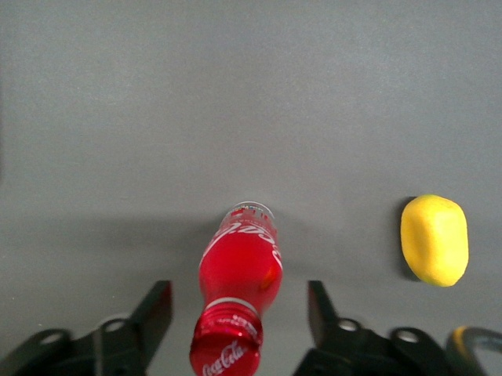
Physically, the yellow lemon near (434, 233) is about 0.08 meters in length.
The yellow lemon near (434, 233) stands 0.04 meters high.
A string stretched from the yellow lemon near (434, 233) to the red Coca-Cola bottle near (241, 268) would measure 0.19 meters.
